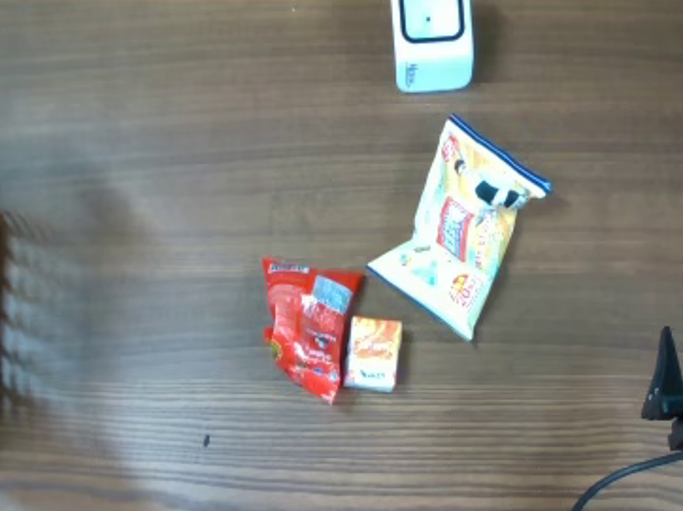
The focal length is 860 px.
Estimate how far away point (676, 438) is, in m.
0.716
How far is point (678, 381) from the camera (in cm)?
69.7
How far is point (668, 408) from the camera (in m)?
0.690
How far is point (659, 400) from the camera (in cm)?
69.2
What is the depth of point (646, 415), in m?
0.735
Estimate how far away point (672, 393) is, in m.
0.689
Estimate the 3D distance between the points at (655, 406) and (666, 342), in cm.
5.9
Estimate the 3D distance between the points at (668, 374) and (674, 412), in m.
0.031
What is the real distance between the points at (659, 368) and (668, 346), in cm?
2.8
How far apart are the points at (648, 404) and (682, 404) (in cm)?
5.1
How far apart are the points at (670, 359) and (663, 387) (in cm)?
3.2
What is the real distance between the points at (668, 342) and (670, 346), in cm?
0.4
